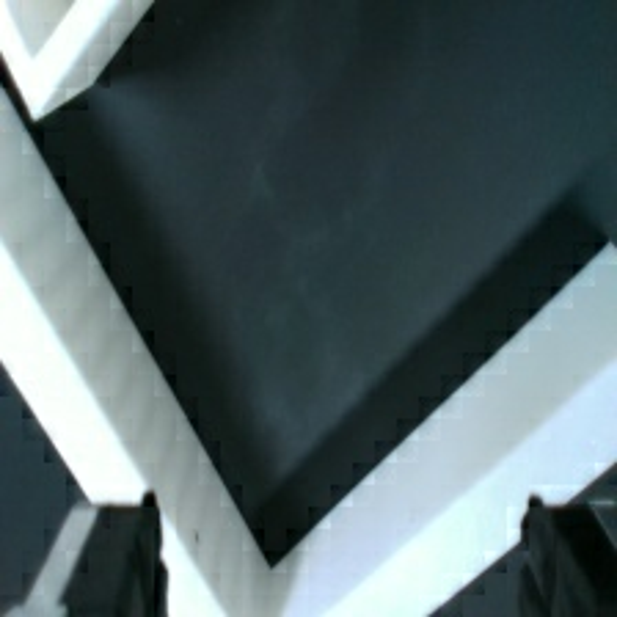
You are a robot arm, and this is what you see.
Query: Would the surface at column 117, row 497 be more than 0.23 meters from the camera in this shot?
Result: Nope.
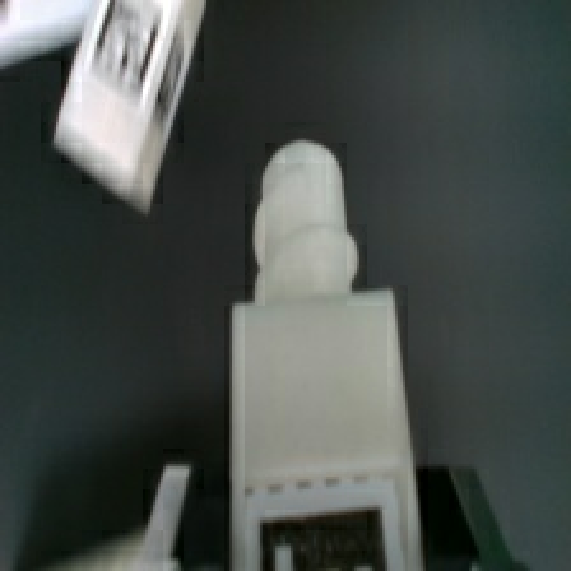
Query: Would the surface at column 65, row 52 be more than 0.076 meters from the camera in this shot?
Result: Yep.
